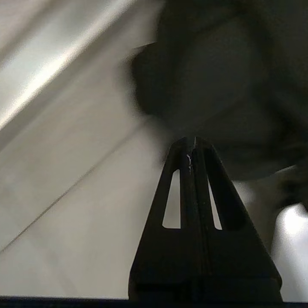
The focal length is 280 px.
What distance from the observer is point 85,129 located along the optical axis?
788mm

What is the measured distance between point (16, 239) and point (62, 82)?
1.558 ft

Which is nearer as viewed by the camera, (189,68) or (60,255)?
(189,68)

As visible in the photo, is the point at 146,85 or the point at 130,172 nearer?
the point at 146,85

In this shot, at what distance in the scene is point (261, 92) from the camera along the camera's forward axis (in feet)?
1.228

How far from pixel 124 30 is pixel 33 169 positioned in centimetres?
46.4

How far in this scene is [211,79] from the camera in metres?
0.392

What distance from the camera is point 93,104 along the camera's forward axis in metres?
0.789

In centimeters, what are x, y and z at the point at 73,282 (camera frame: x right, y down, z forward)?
(-22.5, 36.1, 79.1)

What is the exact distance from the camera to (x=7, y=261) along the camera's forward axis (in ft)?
2.755

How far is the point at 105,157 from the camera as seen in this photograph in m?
0.775

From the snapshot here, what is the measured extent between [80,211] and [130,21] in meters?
0.530

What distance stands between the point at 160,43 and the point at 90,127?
1.392ft

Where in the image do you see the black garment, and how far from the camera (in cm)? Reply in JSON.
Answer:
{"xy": [233, 98], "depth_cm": 38.4}

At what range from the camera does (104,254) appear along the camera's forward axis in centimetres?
77.0

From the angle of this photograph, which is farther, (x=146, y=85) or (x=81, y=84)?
(x=81, y=84)

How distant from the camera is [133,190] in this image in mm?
757

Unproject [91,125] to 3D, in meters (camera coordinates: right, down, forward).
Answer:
(-0.170, -0.079, 0.785)
